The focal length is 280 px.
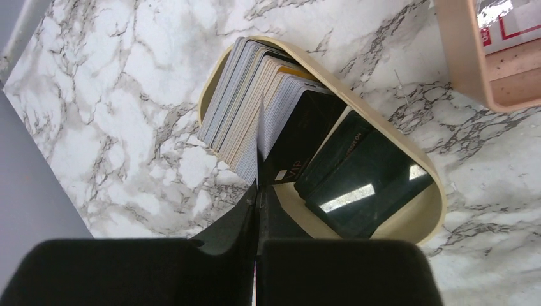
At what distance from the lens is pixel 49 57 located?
1.139ft

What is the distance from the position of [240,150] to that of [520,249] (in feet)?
0.698

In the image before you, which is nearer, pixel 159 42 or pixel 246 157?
pixel 246 157

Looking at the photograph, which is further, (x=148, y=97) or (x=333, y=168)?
(x=148, y=97)

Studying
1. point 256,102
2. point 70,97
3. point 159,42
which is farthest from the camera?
point 70,97

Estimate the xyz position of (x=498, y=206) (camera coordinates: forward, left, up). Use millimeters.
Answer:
(193, -159, -35)

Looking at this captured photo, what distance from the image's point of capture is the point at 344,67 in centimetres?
20.8

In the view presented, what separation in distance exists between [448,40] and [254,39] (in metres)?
0.117

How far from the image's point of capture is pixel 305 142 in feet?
0.683

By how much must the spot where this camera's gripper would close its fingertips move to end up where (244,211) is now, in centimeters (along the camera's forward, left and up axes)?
(-4.6, 0.4, -0.2)

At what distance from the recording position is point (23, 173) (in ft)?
1.381

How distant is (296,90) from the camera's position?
17.1cm

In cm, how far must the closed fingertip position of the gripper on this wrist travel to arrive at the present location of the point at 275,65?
7.9

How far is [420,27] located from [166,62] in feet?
0.739

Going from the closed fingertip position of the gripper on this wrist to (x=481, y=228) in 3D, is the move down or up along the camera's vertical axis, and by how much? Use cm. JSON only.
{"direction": "down", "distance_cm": 3.5}

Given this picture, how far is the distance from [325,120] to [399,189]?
2.85 inches

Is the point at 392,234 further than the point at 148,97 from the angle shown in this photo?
No

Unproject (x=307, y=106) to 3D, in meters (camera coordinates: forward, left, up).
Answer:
(0.182, -0.023, 0.033)

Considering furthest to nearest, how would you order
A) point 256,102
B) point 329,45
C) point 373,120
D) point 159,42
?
point 159,42 → point 329,45 → point 256,102 → point 373,120

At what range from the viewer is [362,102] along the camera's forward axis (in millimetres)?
192

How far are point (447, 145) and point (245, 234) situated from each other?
177 mm

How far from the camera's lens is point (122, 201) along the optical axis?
0.373m

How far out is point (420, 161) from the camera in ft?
0.507

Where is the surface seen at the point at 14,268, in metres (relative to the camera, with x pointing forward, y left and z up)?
(0.380, 0.358, -0.154)

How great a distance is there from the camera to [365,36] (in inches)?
7.73

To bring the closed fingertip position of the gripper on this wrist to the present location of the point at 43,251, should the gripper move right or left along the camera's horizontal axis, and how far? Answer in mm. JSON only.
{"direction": "left", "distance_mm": 20}
